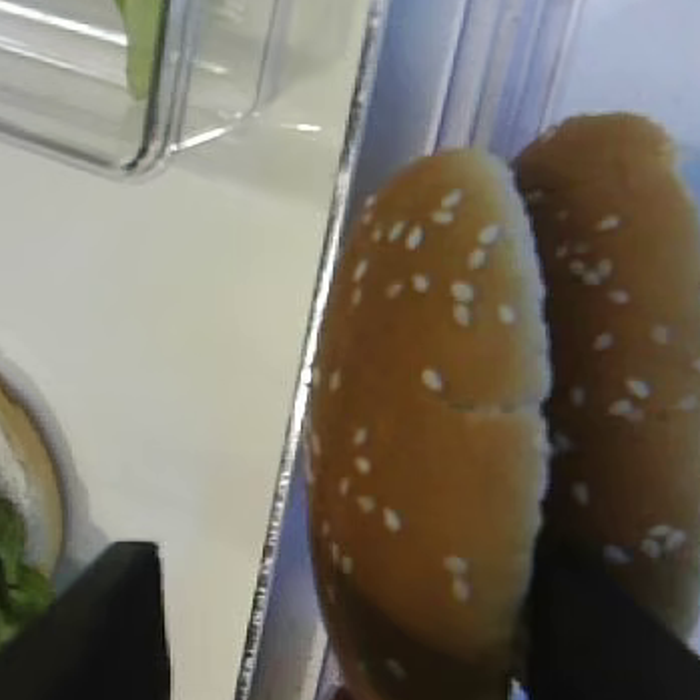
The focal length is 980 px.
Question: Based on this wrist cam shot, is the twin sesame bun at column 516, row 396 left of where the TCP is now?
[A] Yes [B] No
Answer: [B] No

